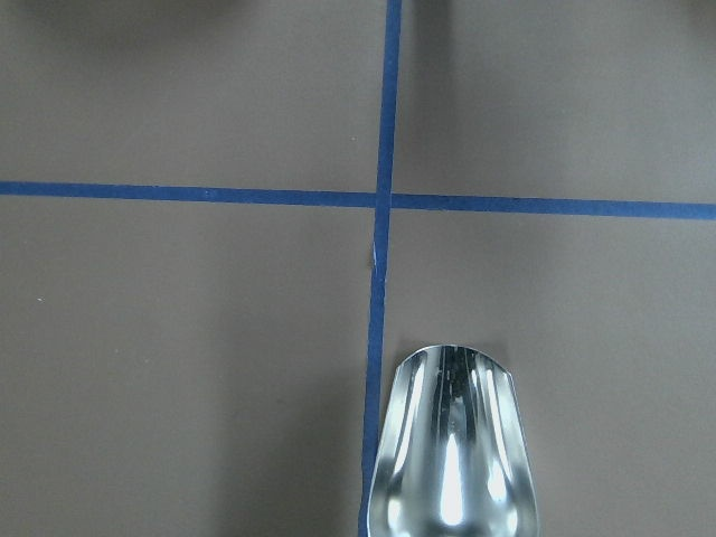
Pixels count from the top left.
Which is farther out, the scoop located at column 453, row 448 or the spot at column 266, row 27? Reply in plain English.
Comparing the spot at column 266, row 27 and the scoop located at column 453, row 448, the more distant object is the spot at column 266, row 27.

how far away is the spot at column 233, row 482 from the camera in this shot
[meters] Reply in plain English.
The spot at column 233, row 482 lies at roughly 0.35 meters from the camera.

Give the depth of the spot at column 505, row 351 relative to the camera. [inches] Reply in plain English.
The distance between the lens and the spot at column 505, row 351 is 13 inches.

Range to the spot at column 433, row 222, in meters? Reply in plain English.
The estimated depth of the spot at column 433, row 222 from the camera is 0.35 meters.

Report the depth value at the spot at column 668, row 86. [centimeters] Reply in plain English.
Measured from the camera, the spot at column 668, row 86 is 34 centimeters away.

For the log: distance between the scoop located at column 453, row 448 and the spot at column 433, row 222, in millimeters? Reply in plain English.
The straight-line distance between the scoop located at column 453, row 448 and the spot at column 433, row 222 is 144 millimeters.

